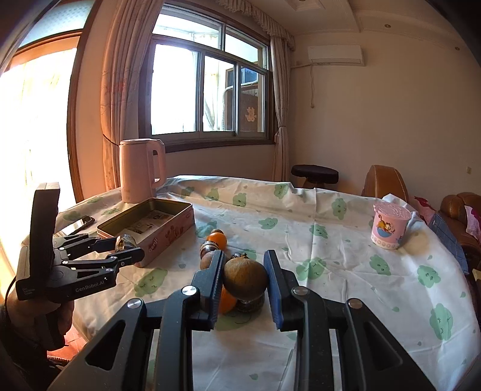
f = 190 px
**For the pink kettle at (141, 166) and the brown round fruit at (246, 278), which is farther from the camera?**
The pink kettle is further.

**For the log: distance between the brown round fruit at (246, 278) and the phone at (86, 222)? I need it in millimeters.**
554 millimeters or so.

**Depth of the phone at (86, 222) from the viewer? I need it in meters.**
0.396 meters, roughly.

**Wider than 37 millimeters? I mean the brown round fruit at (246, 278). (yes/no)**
No

